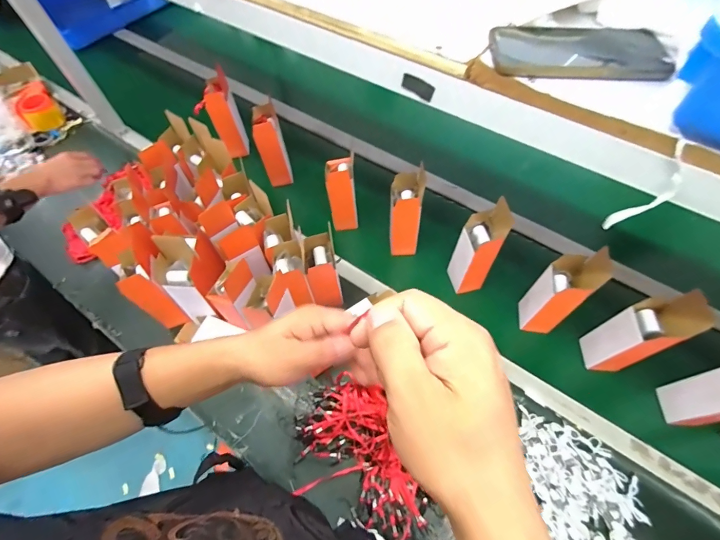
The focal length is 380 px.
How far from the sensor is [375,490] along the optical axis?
2.163 feet

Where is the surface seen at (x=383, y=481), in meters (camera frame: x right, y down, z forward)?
(0.041, 0.368, 0.663)

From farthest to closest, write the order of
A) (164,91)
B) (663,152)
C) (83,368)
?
(164,91), (83,368), (663,152)

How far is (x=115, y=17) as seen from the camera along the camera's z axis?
1.50 meters

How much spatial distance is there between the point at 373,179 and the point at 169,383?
0.90 meters

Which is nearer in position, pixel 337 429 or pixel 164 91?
pixel 337 429

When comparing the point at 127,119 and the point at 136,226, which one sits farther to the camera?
the point at 127,119

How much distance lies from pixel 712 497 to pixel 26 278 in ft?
4.77

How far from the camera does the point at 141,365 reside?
35.6cm

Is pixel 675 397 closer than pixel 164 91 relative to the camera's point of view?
Yes

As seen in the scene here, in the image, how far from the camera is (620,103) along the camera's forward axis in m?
0.35

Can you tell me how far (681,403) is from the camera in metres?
0.67

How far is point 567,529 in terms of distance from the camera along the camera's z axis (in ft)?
1.98

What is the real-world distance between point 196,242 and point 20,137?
90.2 cm

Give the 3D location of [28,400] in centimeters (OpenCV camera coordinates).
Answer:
(-29.1, 11.5, 33.5)

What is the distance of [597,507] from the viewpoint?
629 millimetres

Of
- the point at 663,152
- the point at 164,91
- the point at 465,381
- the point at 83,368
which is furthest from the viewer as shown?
the point at 164,91

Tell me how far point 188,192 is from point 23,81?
1.04 meters

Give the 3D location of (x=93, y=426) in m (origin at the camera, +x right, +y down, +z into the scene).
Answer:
(-0.247, 0.145, 0.354)

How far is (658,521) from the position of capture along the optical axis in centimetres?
62.1

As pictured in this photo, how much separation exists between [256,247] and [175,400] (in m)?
0.40

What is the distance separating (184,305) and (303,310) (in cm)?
46.6

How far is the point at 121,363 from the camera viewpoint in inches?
13.90
